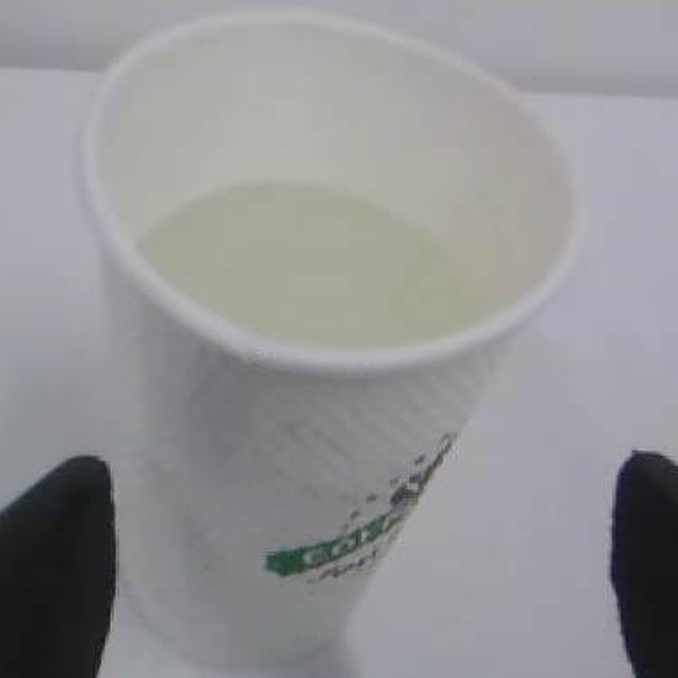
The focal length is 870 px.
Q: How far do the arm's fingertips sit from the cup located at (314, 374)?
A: That's about 0.029 meters.
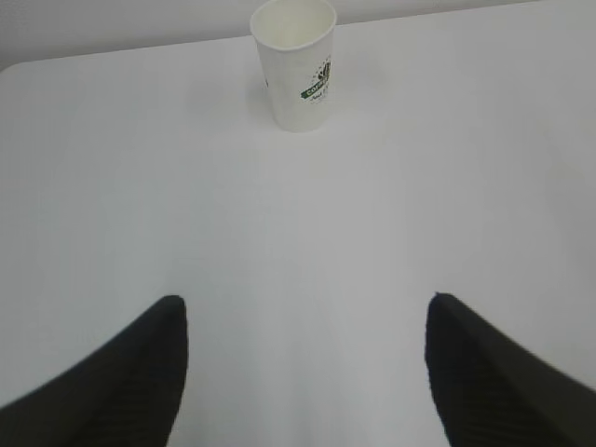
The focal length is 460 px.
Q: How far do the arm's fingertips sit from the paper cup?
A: That's about 0.341 meters.
